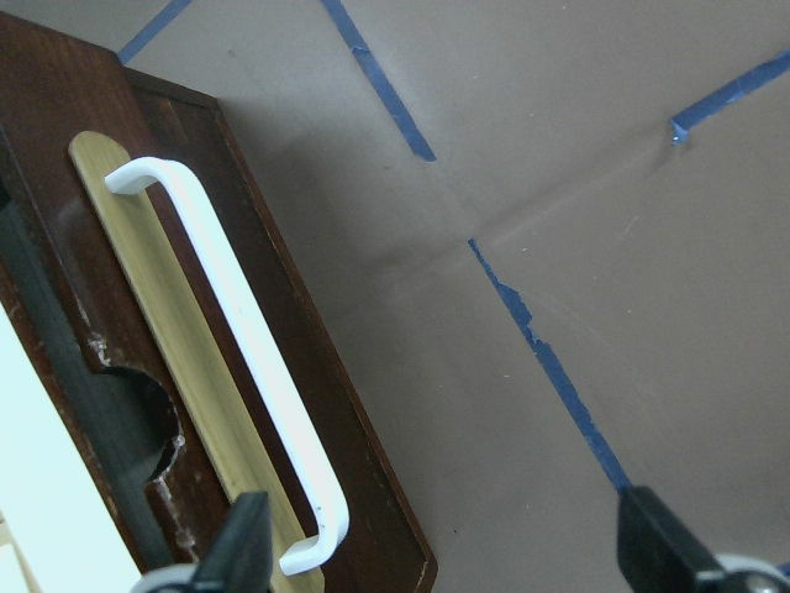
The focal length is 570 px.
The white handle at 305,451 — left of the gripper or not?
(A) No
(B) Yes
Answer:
B
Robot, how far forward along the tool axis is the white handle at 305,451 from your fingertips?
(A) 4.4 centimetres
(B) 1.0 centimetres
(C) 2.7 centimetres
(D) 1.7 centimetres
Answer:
A
